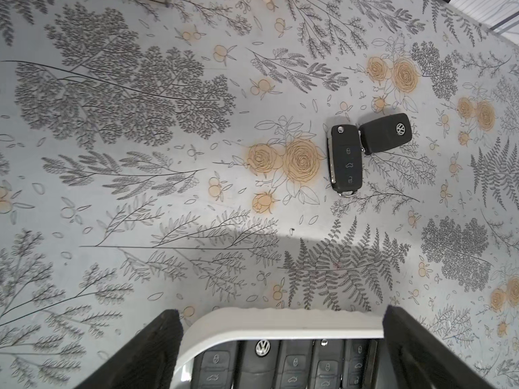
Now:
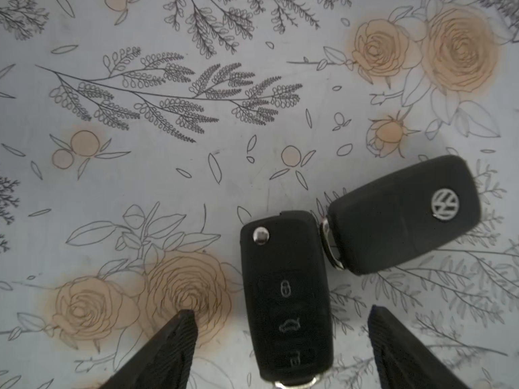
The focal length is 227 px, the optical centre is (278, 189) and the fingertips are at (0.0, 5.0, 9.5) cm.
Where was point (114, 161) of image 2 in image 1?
[275, 95]
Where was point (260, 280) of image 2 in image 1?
[339, 147]
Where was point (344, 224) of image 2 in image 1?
[366, 131]
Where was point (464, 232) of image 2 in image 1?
[406, 144]
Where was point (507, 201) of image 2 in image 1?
[420, 139]
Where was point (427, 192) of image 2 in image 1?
[395, 123]
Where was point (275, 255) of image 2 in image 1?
[345, 138]
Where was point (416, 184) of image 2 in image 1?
[391, 120]
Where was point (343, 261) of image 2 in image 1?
[365, 147]
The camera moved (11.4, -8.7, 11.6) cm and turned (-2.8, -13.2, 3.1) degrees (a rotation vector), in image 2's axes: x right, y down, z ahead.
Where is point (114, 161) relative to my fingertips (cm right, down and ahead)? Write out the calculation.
Match in image 1: (275, 95)
Lens distortion: small
With the camera's turn undone = (275, 95) rotated by (2.8, 13.2, -3.1) degrees = (323, 78)
Parallax in x = 323 - 114 = 209 px
Pixels from centre = 323 - 278 = 45 px
Depth = (focal length * move right - pixels from centre * move ahead) / parallax = (227 * 11.4 - 45 * 11.6) / 209 = (2587.8 - 522) / 209 = 2065.8 / 209 = 9.9 cm
Right of the camera = (x - centre x) * depth / focal length = (114 - 278) * 9.9 / 227 = -7.2 cm
Down from the camera = (y - centre y) * depth / focal length = (161 - 189) * 9.9 / 227 = -1.2 cm
Offset = (right, down, depth) - fingertips = (-7.2, -1.2, 9.9) - (0.0, 5.0, 9.5) = (-7.2, -6.2, 0.4) cm
Between the fingers? no
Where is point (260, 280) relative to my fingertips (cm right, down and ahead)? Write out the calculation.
Match in image 1: (339, 147)
Lens distortion: small
With the camera's turn undone = (339, 147) rotated by (2.8, 13.2, -3.1) degrees = (398, 126)
Parallax in y = 126 - 280 = -154 px
Pixels from centre = 126 - 189 = -63 px
Depth = (focal length * move down - pixels from centre * move ahead) / parallax = (227 * (-8.7) - (-63) * 11.6) / (-154) = (-1974.9 - (-730.8)) / (-154) = -1244.1 / (-154) = 8.1 cm
Right of the camera: about -0.6 cm
Down from the camera: about 3.0 cm
Offset = (right, down, depth) - fingertips = (-0.6, 3.0, 8.1) - (0.0, 5.0, 9.5) = (-0.6, -2.0, -1.4) cm
Between the fingers? no
